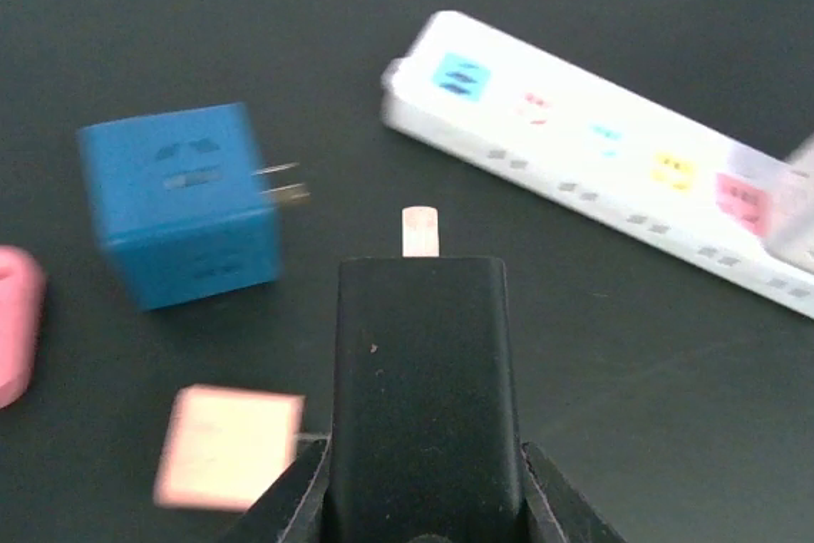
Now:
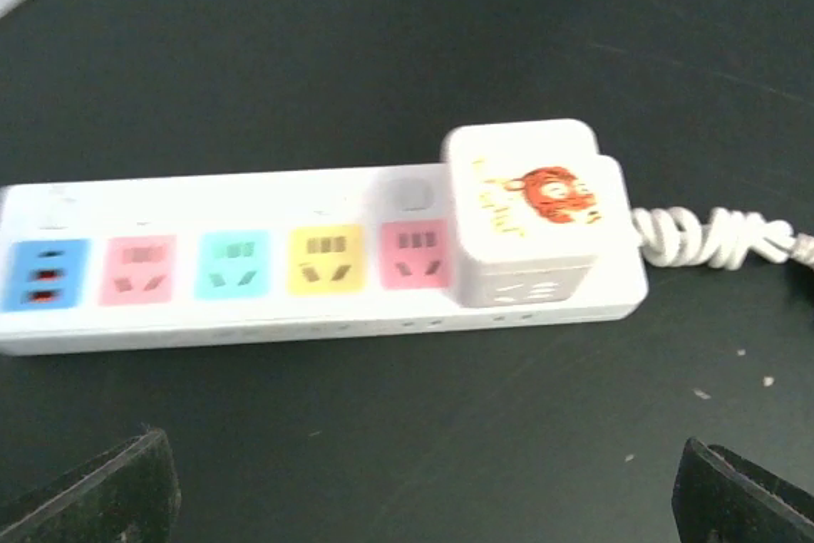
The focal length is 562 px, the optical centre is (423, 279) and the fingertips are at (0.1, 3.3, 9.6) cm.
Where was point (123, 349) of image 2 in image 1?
[468, 162]
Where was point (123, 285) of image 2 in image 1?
[512, 110]
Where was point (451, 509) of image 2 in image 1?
[691, 401]
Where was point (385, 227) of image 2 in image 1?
[721, 176]
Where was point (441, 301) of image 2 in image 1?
[750, 242]
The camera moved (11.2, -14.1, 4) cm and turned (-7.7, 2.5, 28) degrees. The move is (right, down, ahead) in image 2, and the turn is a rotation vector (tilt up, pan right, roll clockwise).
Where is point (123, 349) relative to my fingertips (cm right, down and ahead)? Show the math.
Same point in image 1: (468, 162)
Lens distortion: small
Without the rotation = (468, 162) rotated by (7.7, -2.5, -28) degrees = (365, 82)
Disparity in y = 82 - 349 = -267 px
Pixels from centre = 82 - 279 = -197 px
Depth = (focal length · move down - pixels from centre · move ahead) / disparity = (562 · (-14.1) - (-197) · 4) / (-267) = (-7924.2 - (-788)) / (-267) = -7136.2 / (-267) = 26.7 cm
Right of the camera ≈ -14.4 cm
Down from the camera ≈ 3.4 cm
Offset = (right, down, depth) - fingertips = (-14.4, 3.4, 26.7) - (0.1, 3.3, 9.6) = (-14.5, 0.1, 17.1) cm
Would the fingertips close on that exact spot? no
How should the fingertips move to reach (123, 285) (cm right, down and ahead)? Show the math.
Same point in image 1: (512, 110)
Lens distortion: small
Without the rotation = (512, 110) rotated by (7.7, -2.5, -28) degrees = (379, 9)
Disparity in y = 9 - 285 = -276 px
Pixels from centre = 9 - 279 = -270 px
Depth = (focal length · move down - pixels from centre · move ahead) / disparity = (562 · (-14.1) - (-270) · 4) / (-276) = (-7924.2 - (-1080)) / (-276) = -6844.2 / (-276) = 24.8 cm
Right of the camera ≈ -13.4 cm
Down from the camera ≈ 0.3 cm
Offset = (right, down, depth) - fingertips = (-13.4, 0.3, 24.8) - (0.1, 3.3, 9.6) = (-13.5, -3.0, 15.2) cm
Would the fingertips close on that exact spot? no
